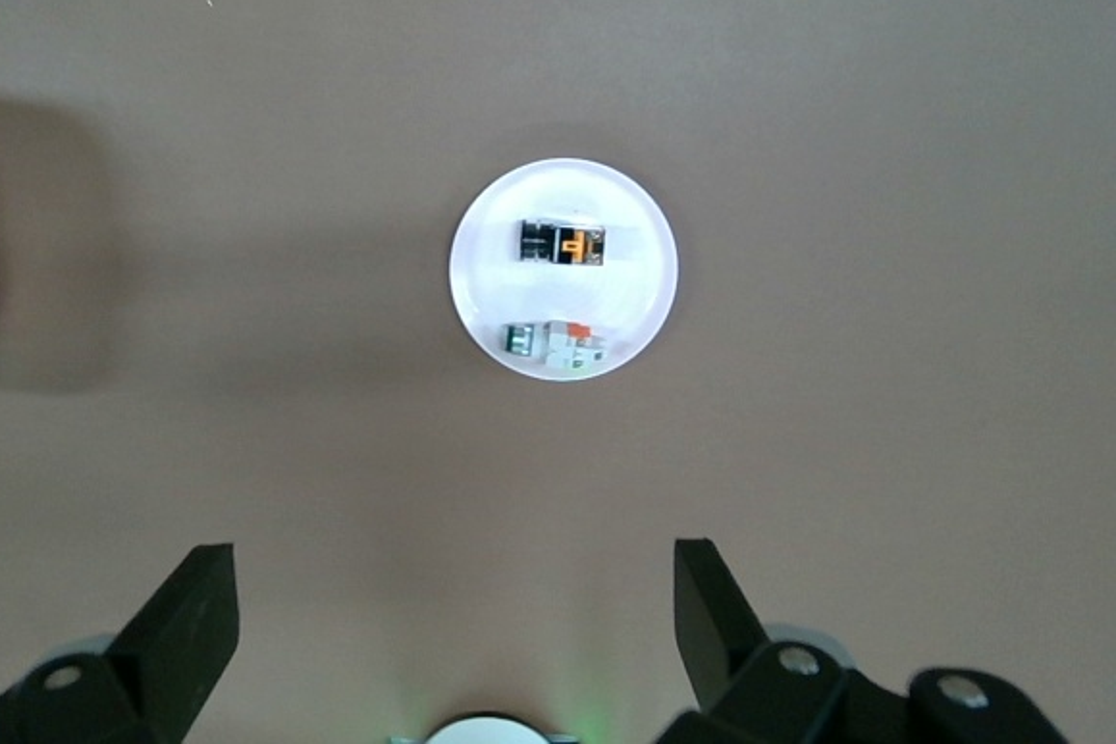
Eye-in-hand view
### I'm wondering whether the plate at pixel x=621, y=299 is less wide than 40 centimeters. Reply YES or NO.
YES.

### Along the viewing direction, how far away is the plate at pixel x=621, y=299? In centimetres, please.
62.4 centimeters.

